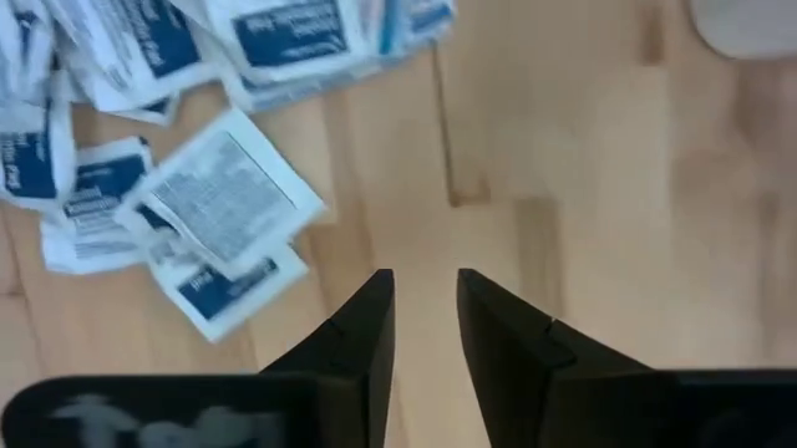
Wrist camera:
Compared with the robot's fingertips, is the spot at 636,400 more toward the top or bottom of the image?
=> The spot at 636,400 is closer to the bottom edge than the robot's fingertips.
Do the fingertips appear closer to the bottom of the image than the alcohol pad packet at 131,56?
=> Yes.
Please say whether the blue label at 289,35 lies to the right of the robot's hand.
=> No.
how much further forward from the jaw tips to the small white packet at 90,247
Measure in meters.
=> Approximately 0.050 m.
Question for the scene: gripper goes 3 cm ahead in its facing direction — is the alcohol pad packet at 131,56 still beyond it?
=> Yes.
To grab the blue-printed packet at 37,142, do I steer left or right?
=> The blue-printed packet at 37,142? left.
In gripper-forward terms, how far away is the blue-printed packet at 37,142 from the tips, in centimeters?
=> Around 5.0 cm to go.
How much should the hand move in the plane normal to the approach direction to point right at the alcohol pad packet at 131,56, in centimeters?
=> You'd move 10.5 cm left and 6.1 cm up.
